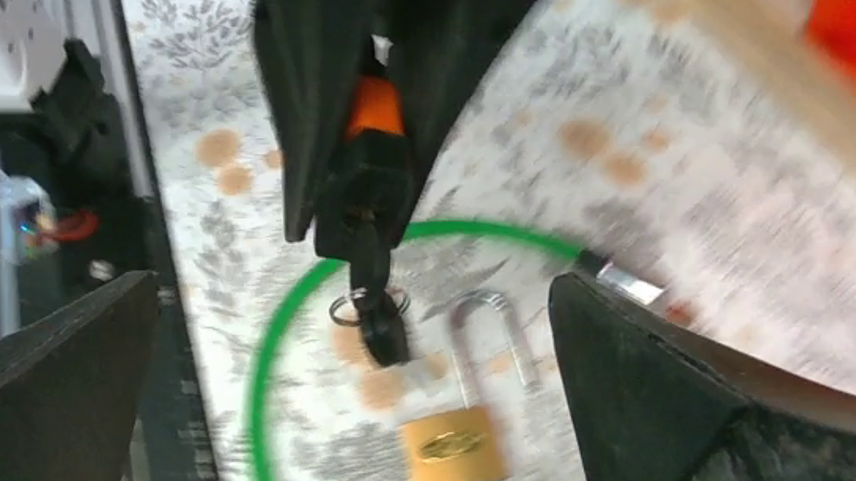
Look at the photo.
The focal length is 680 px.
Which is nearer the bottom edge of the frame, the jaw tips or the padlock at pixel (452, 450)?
the padlock at pixel (452, 450)
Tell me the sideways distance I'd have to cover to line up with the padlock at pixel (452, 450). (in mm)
right by 58 mm
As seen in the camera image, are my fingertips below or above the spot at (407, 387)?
above
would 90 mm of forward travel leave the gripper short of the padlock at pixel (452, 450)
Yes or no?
no
